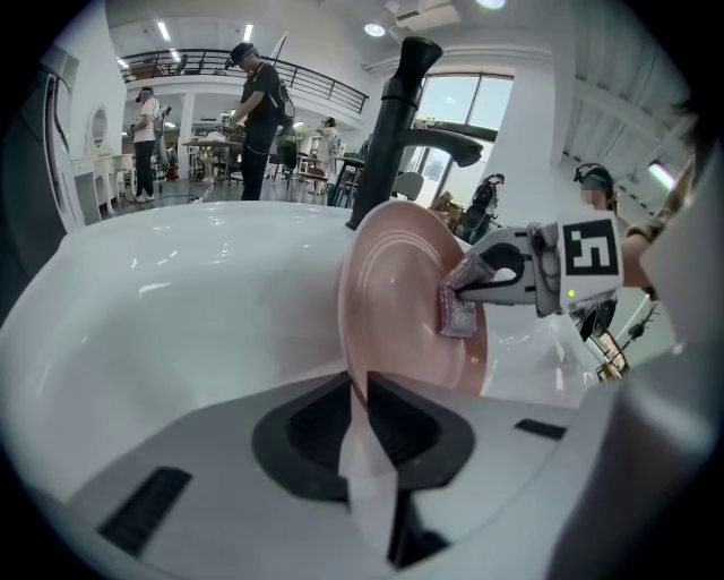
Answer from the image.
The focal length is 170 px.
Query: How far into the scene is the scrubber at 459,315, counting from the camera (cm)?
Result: Approximately 19.9 centimeters.
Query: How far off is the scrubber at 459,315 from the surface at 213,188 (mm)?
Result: Approximately 3659 millimeters.
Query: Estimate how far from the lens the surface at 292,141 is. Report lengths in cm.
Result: Approximately 115.0 centimeters.
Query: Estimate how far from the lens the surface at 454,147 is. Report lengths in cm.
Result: Approximately 11.2 centimeters.
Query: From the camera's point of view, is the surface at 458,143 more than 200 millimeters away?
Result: No.
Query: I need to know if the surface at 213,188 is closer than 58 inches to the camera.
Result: No.
